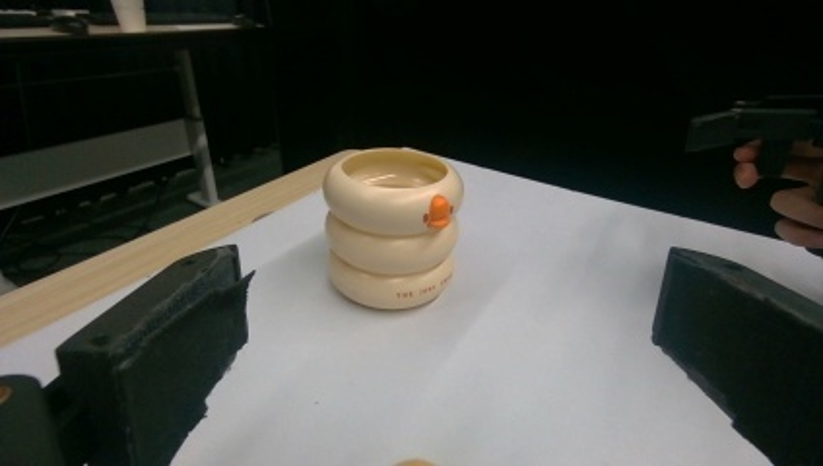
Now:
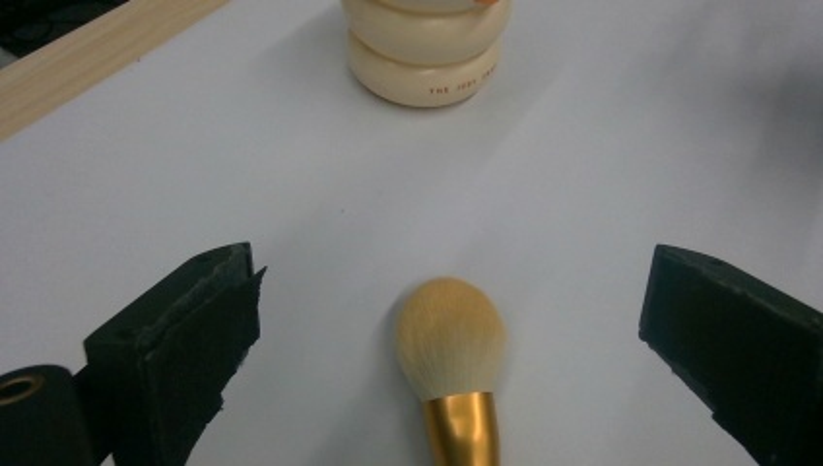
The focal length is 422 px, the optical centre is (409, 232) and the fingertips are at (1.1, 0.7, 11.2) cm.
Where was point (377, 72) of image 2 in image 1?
[353, 282]
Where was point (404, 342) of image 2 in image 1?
out of view
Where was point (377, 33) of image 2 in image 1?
[353, 251]
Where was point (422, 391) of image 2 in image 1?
out of view
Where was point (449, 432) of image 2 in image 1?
out of view
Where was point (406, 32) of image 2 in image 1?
[376, 249]
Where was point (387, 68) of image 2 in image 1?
[361, 279]
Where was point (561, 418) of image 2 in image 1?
out of view
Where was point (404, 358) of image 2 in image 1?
out of view
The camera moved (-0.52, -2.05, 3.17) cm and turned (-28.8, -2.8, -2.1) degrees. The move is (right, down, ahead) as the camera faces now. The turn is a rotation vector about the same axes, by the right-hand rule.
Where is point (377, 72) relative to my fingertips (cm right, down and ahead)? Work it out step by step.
Same point in image 1: (353, 282)
Lens distortion: small
With the camera's turn undone = (353, 282) rotated by (28.8, 2.8, 2.1) degrees = (373, 60)
Parallax in y = 60 − 72 = -12 px
Pixels from centre = 60 − 232 = -172 px
Depth = (focal length × move down − pixels from centre × move ahead) / parallax = (422 × (-2.05) − (-172) × 3.17) / (-12) = (-865.1 − (-545.24)) / (-12) = -319.86 / (-12) = 26.7 cm
Right of the camera = (x − centre x) × depth / focal length = (377 − 409) × 26.7 / 422 = -2.0 cm
Down from the camera = (y − centre y) × depth / focal length = (72 − 232) × 26.7 / 422 = -10.1 cm
From the fingertips = (right, down, depth) − fingertips = (-2.0, -10.1, 26.7) − (1.1, 0.7, 11.2) = (-3.1, -10.8, 15.5) cm
Would the fingertips close on that exact spot? no
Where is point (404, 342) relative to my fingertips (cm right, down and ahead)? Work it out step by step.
Same point in image 1: out of view, so can't triangulate
Depth ≈ 17.6 cm
Right of the camera = (x − centre x) × depth / focal length = (404 − 409) × 17.6 / 422 = -0.2 cm
Down from the camera = (y − centre y) × depth / focal length = (342 − 232) × 17.6 / 422 = 4.6 cm
From the fingertips = (right, down, depth) − fingertips = (-0.2, 4.6, 17.6) − (1.1, 0.7, 11.2) = (-1.3, 3.9, 6.4) cm
Would the fingertips close on that exact spot? no
